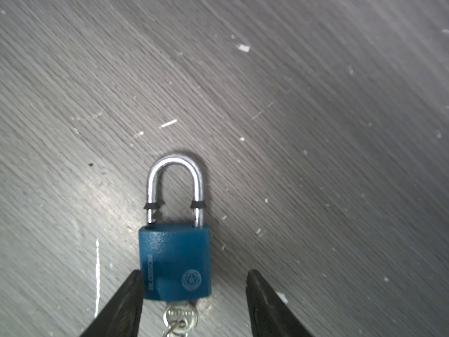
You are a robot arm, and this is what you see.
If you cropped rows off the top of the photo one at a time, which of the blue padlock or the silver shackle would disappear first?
the silver shackle
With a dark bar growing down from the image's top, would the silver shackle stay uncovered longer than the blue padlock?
no
